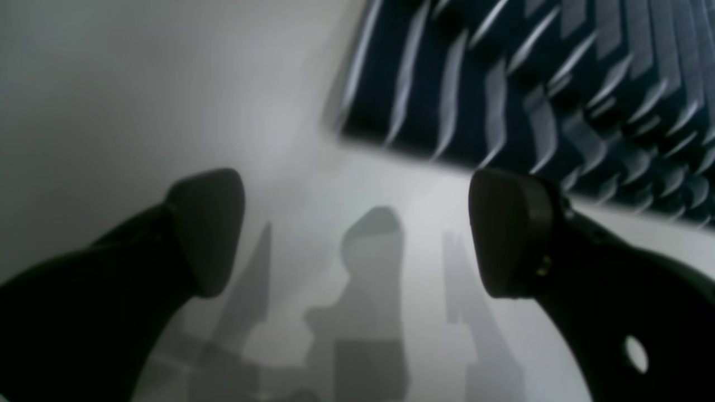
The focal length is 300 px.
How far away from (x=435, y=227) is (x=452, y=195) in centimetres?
2.1

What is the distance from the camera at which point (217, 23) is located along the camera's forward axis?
0.169 meters

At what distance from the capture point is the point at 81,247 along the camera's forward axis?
0.143 metres

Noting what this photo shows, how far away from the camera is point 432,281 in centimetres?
16.1

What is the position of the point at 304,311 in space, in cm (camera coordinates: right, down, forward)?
(-2.9, 5.3, 15.1)

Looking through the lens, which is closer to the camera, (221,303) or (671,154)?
(221,303)

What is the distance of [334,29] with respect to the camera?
0.579 ft

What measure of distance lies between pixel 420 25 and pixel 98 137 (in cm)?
18.7

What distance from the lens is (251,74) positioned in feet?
0.545

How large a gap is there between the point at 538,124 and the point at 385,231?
12.2cm

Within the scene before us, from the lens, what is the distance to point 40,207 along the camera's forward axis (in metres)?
0.143

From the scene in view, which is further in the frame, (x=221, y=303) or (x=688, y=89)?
(x=688, y=89)

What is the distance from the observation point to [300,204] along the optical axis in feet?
0.519

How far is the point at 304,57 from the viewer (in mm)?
171

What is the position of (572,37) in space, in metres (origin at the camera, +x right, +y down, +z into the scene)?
(0.135, -0.108, 0.194)

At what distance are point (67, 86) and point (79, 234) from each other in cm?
7.8

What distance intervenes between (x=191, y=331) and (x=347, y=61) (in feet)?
0.534

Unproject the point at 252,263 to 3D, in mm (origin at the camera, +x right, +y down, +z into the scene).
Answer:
(-55, 30, 150)

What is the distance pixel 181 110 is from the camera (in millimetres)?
159

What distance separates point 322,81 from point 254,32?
0.156 ft
